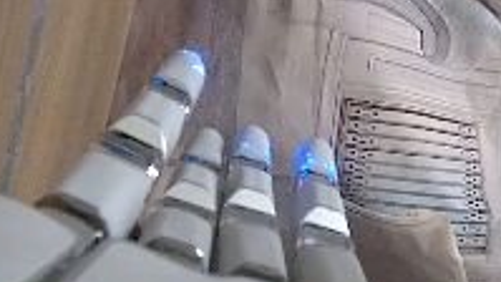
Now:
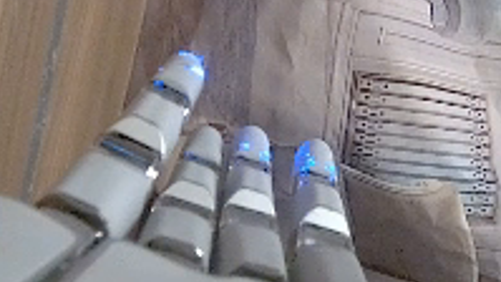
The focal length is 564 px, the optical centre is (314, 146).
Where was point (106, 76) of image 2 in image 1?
[86, 103]
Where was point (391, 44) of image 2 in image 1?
[382, 71]
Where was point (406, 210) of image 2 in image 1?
[396, 241]
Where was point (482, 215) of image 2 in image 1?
[474, 245]
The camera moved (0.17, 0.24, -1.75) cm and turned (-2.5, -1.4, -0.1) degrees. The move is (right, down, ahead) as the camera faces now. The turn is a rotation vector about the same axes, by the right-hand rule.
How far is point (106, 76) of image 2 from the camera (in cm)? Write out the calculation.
Same point in image 1: (86, 103)
Lens distortion: small, but non-square pixels can throw off triangulation
Estimated depth ≈ 52.5 cm
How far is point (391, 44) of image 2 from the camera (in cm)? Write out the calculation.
Same point in image 1: (382, 71)
Lens distortion: small, but non-square pixels can throw off triangulation
Estimated depth ≈ 59.2 cm
